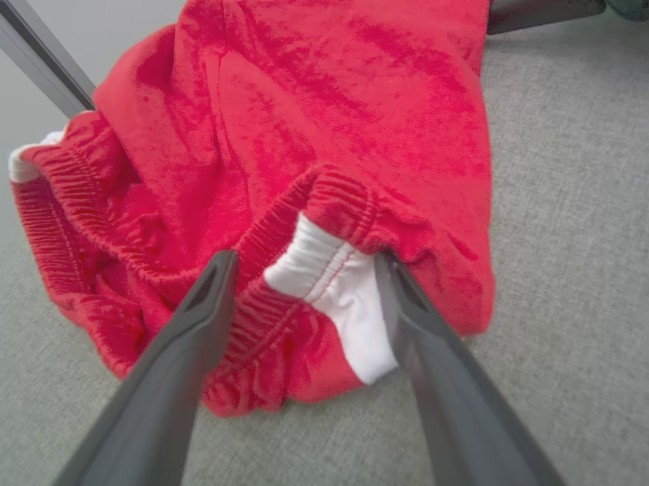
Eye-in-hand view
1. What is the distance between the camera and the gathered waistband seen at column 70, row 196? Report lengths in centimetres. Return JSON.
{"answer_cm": 14.6}
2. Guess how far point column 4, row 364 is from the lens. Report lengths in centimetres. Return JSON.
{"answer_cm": 16.9}
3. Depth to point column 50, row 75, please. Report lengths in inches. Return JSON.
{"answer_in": 19.6}
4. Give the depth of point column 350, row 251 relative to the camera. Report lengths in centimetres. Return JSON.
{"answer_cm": 10.6}
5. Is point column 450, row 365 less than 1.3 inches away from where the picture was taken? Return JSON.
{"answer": false}
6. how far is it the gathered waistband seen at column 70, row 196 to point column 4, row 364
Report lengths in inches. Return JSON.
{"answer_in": 3.8}
